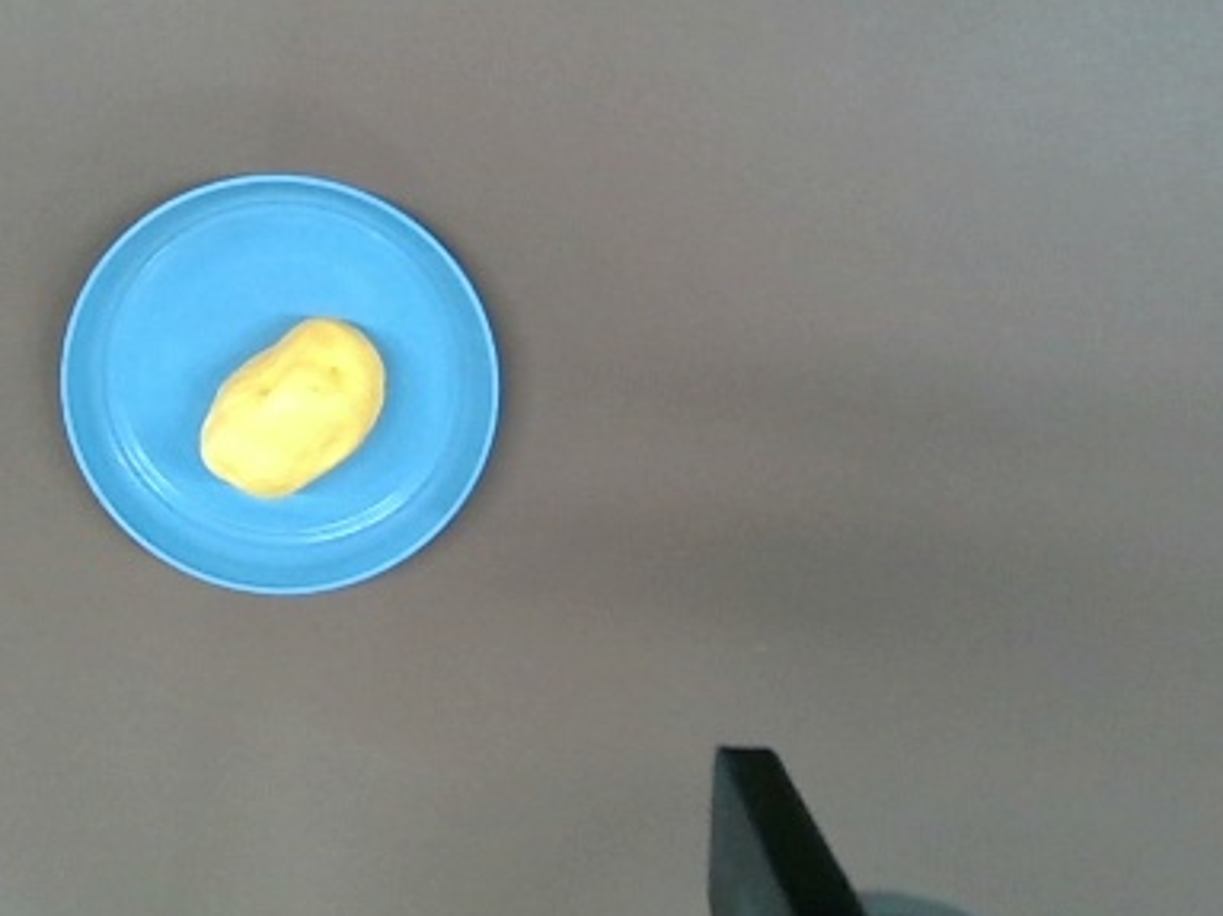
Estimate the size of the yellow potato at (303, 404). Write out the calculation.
Physical span ≈ 9.0 cm
Edge pixels: (214, 470), (376, 351)
Span in the image = √((376 − 214)² + (470 − 351)²) = 201 px
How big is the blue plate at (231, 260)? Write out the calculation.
Physical span ≈ 20.0 cm
Edge pixels: (62, 384), (496, 384)
Span in the image = 496 − 62 = 434 px
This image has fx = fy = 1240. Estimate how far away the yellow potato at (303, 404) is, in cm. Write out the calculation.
Distance from the camera = focal length × physical span / span in the image = 1240 × 9.0 / 201 = 55.5 cm
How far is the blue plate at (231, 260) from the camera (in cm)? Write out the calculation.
Distance from the camera = focal length × physical span / span in the image = 1240 × 20.0 / 434 = 57.1 cm
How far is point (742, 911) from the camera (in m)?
0.133
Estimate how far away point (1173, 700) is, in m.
0.626
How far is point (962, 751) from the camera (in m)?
0.632
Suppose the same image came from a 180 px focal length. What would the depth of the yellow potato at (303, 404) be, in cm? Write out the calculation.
Distance from the camera = focal length × physical span / span in the image = 180 × 9.0 / 201 = 8.1 cm
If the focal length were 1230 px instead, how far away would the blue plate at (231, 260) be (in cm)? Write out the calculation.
Distance from the camera = focal length × physical span / span in the image = 1230 × 20.0 / 434 = 56.7 cm
